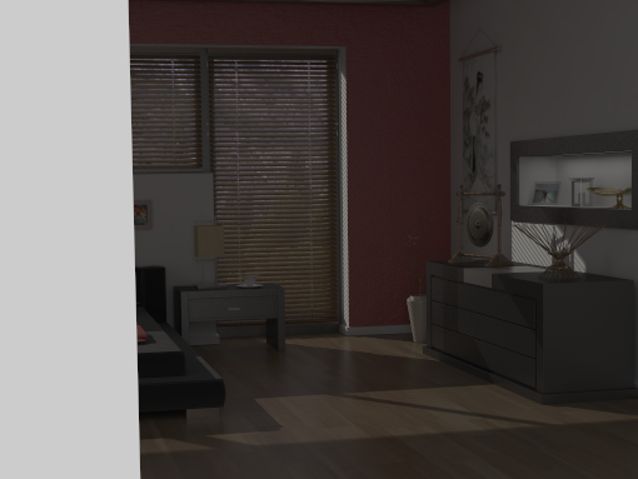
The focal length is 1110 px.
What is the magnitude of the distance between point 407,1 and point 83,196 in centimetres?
672

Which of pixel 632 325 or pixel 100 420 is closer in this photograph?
pixel 100 420

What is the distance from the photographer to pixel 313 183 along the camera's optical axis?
8208mm

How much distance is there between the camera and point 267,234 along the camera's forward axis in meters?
8.15

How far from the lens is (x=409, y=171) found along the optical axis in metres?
8.20

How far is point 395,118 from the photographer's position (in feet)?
26.7

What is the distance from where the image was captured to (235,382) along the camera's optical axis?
629 centimetres

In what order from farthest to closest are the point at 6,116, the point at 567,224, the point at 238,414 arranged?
1. the point at 567,224
2. the point at 238,414
3. the point at 6,116

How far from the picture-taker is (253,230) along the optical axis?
8118mm

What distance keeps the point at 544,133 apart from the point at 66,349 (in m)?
5.71

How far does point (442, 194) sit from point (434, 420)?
3.30m

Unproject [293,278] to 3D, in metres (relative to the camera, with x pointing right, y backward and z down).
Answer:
(-0.19, -8.20, 0.29)

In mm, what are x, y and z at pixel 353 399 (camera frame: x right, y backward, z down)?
(178, -5746, 831)

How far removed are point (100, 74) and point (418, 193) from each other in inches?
273

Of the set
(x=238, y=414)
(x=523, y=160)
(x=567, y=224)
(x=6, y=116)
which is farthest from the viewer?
(x=523, y=160)

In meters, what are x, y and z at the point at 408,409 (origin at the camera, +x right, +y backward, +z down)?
(0.44, -5.48, 0.84)

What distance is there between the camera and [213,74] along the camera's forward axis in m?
8.02

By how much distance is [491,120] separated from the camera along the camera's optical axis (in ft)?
24.6

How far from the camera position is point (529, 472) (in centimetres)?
428

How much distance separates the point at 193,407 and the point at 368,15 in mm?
3800

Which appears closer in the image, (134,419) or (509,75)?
(134,419)

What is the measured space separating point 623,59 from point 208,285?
310 centimetres

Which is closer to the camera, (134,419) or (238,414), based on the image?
(134,419)
